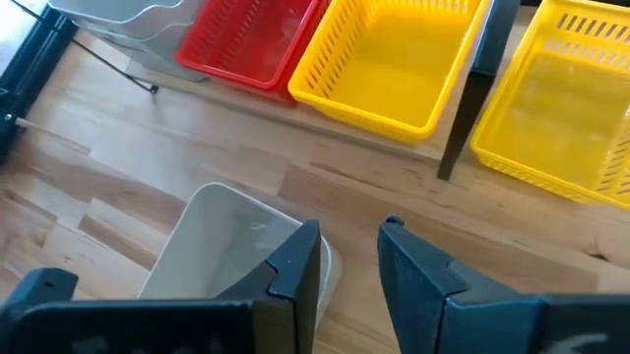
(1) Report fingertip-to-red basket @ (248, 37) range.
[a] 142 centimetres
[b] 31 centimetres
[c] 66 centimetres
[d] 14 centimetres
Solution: [b]
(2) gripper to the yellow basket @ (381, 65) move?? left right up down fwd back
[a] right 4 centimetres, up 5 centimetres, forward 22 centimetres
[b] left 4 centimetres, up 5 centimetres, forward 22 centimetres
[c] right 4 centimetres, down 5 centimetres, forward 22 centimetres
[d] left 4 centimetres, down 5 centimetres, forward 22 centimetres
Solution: [a]
